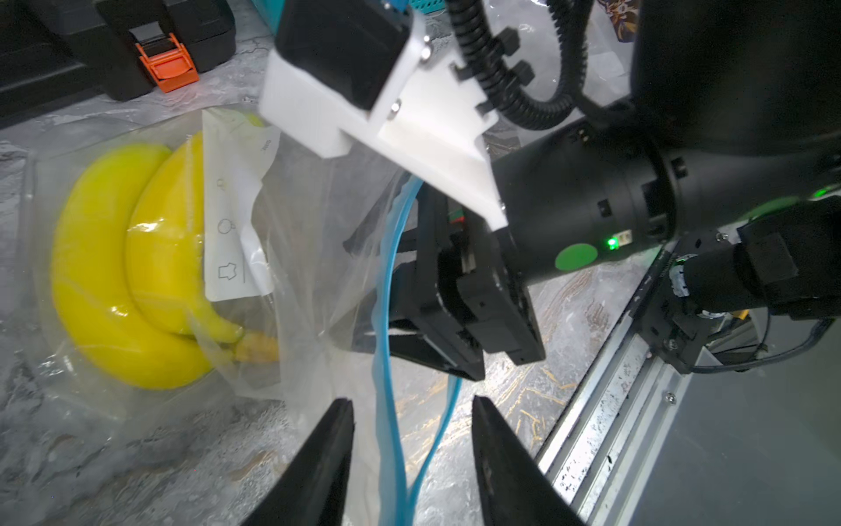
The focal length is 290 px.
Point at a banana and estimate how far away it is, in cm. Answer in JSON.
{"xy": [147, 357], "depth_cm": 17.7}
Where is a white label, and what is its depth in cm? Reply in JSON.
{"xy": [229, 265], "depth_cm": 18.7}
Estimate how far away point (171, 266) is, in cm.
17.5
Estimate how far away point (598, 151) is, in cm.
11.6
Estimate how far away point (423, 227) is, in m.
0.13
